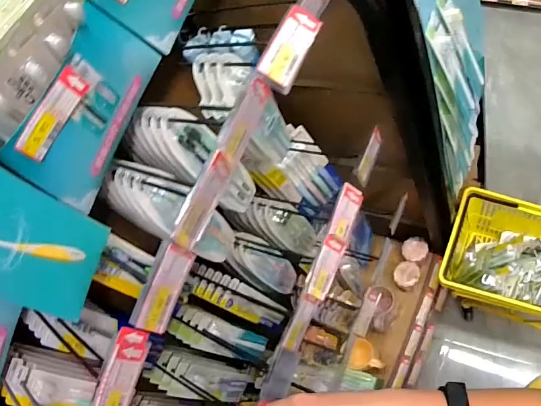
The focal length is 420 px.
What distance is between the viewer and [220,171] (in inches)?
16.02

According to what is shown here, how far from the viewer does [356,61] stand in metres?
0.815

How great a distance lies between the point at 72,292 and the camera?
391 mm

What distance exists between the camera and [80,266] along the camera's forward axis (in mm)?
387

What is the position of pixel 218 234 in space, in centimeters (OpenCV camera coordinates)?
(-8.1, 4.9, 63.8)

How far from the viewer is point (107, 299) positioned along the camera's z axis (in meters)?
0.568

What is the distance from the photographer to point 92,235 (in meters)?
0.390

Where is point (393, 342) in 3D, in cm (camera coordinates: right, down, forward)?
(34.8, 41.0, 112.5)

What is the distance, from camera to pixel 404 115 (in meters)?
0.660

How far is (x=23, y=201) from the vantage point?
1.101 ft

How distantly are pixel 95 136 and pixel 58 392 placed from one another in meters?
0.358

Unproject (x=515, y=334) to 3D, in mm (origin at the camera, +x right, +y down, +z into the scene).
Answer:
(894, 502, 1300)

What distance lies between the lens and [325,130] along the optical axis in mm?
1041
